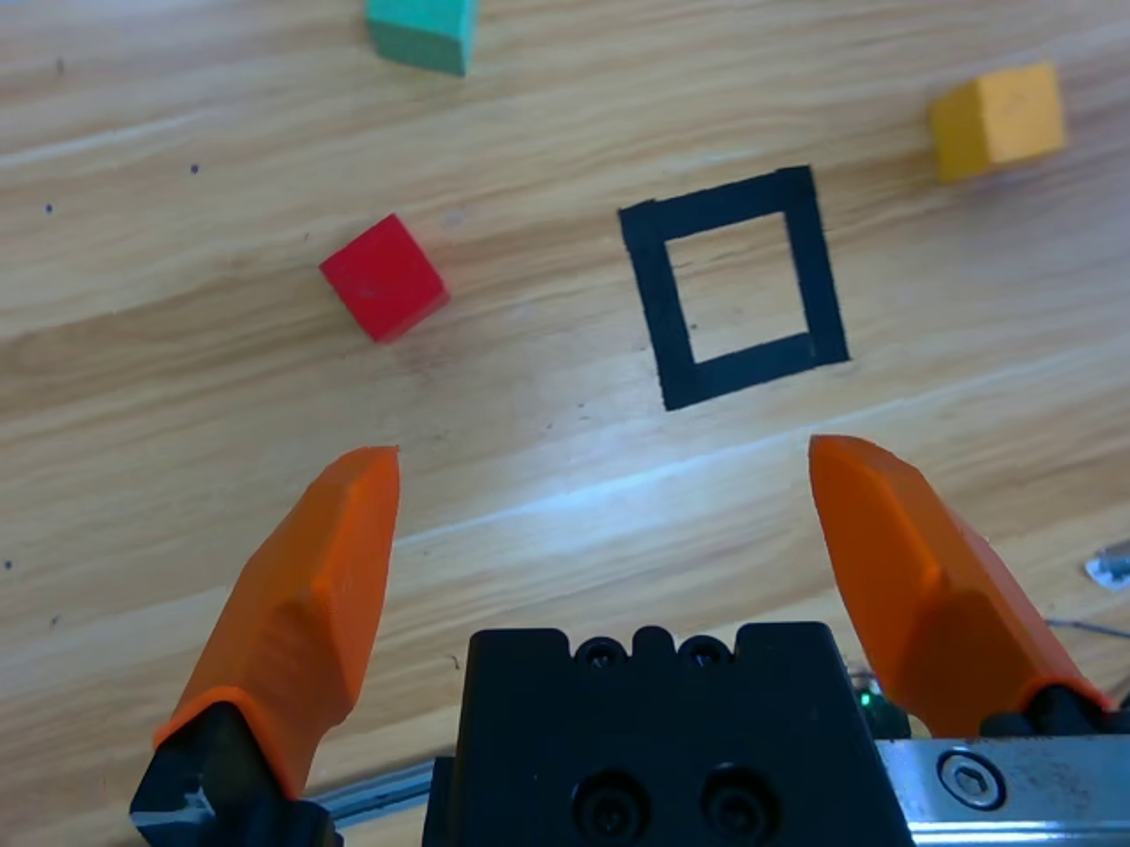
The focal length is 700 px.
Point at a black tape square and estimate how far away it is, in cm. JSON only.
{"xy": [786, 193], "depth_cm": 35.0}
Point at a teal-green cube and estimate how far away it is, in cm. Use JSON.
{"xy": [426, 34], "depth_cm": 29.1}
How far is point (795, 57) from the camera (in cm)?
34.4
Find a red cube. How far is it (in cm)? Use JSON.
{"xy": [382, 274], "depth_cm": 29.3}
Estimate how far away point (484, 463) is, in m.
0.346
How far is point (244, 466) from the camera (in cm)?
33.4
